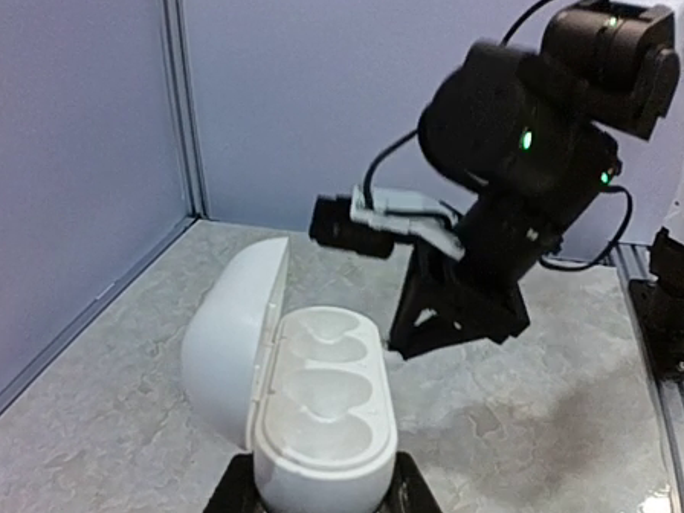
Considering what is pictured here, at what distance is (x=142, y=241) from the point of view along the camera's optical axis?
2.658ft

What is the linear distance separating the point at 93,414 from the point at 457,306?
42.2cm

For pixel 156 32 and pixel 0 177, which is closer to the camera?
pixel 0 177

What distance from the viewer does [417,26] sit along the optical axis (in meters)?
0.694

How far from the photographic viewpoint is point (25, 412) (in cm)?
50.0

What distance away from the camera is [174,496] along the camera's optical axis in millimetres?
429

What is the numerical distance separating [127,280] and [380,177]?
16.88 inches

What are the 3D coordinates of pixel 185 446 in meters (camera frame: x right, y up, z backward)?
(-0.154, -0.193, -0.482)

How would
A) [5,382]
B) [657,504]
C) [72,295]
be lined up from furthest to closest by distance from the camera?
[72,295] > [5,382] > [657,504]

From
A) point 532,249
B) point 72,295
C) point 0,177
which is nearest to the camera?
point 532,249

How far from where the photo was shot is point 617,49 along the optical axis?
0.787 feet

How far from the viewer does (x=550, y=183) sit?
26.1 cm

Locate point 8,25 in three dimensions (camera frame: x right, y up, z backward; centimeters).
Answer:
(-38.4, 25.9, -46.8)

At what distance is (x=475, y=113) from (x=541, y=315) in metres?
0.478

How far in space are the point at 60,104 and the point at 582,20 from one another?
1.984ft

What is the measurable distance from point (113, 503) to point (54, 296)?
12.69 inches

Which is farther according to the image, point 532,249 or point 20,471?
point 20,471

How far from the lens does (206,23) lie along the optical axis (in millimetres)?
774

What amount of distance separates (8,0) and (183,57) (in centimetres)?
37.5

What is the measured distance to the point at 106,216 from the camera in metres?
0.710

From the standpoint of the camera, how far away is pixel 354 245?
12.57 inches

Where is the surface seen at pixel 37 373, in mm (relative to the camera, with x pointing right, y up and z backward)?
(-373, -152, -557)
